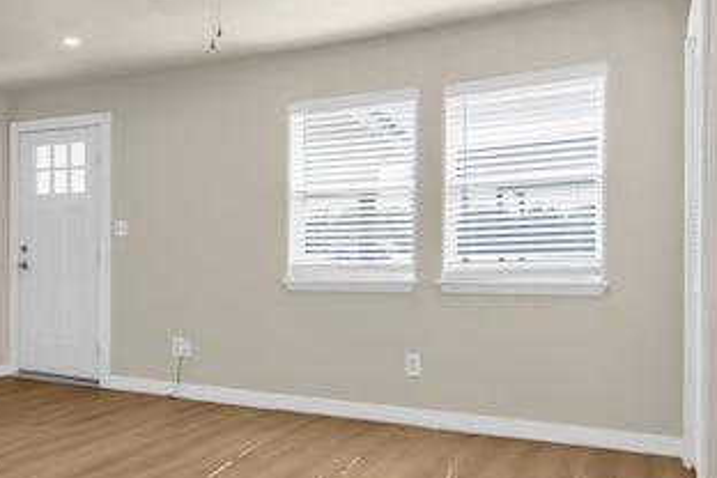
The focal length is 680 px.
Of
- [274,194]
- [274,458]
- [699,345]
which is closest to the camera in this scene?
[699,345]

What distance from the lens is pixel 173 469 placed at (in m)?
3.32

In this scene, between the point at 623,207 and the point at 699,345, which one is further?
the point at 623,207

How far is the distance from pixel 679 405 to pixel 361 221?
2.04 meters

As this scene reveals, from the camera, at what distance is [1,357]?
549 cm

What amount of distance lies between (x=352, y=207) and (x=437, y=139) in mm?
715

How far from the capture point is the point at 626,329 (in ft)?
13.0

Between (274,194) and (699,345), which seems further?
(274,194)

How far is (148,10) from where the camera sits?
3.74m

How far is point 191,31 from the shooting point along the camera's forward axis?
4.15 metres

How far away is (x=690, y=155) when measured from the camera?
3575mm

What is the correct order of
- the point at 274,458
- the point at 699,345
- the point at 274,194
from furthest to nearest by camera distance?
1. the point at 274,194
2. the point at 274,458
3. the point at 699,345

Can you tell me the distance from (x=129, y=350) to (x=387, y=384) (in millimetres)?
2096

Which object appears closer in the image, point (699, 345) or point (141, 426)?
point (699, 345)

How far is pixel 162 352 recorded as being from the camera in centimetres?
504

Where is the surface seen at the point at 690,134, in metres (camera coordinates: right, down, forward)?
(1.60, -0.52, 3.63)

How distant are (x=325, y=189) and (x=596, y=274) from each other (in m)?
1.75

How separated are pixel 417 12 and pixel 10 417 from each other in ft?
11.9

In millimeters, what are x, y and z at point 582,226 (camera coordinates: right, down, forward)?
(1224, -75, 4043)

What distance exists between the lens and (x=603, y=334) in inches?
157

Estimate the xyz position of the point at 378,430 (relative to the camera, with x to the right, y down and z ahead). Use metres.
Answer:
(0.09, 1.16, 4.19)

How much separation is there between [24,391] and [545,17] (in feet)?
14.7

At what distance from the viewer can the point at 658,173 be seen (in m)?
3.89
